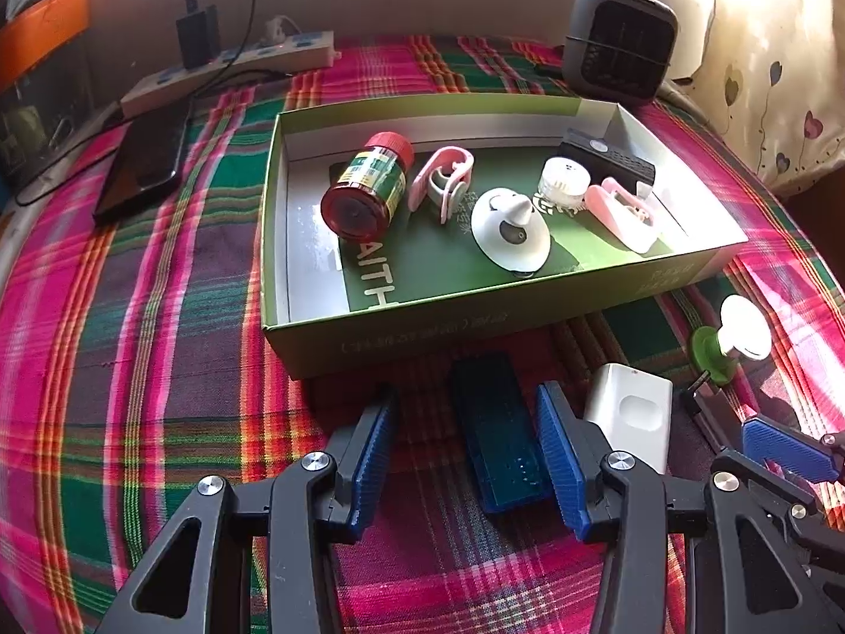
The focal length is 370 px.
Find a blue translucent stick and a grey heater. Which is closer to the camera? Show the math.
Blue translucent stick: pixel (502, 439), depth ≈ 11.0 cm
Grey heater: pixel (621, 50), depth ≈ 27.7 cm
Depths: 11.0 < 27.7
Closer to the camera: blue translucent stick
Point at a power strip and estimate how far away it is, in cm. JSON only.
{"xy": [301, 55], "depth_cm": 27.8}
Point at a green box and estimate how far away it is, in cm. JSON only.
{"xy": [466, 323], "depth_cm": 12.4}
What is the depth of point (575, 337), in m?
0.15
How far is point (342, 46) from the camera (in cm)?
34.3
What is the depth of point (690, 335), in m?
0.16
